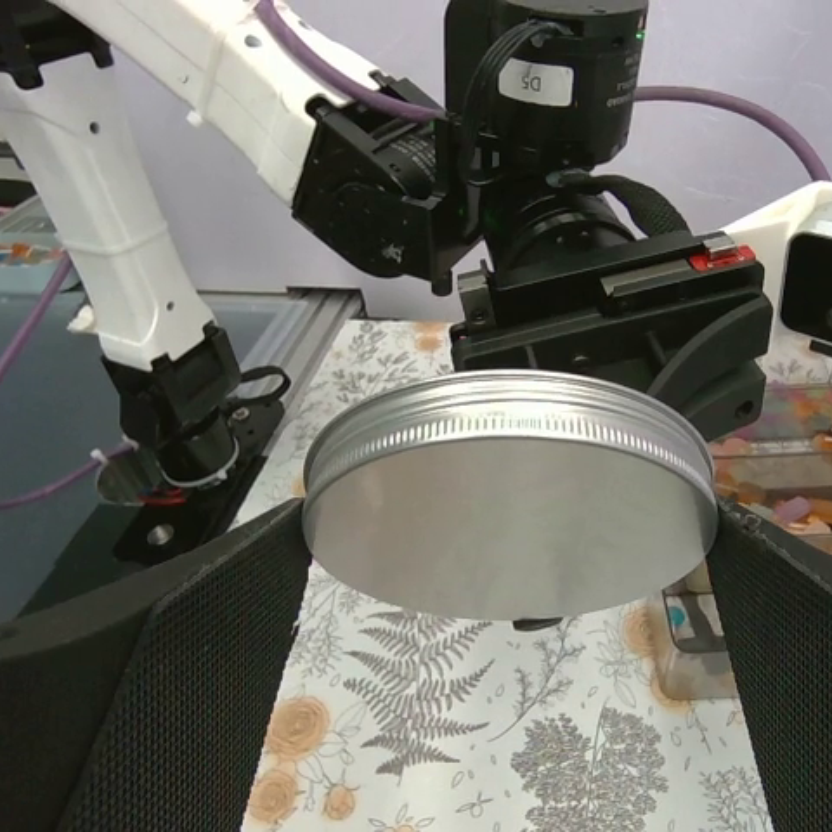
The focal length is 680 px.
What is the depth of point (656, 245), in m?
0.218
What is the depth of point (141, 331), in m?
0.461
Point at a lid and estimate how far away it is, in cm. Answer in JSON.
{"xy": [500, 494], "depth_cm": 11.8}
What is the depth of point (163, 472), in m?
0.557
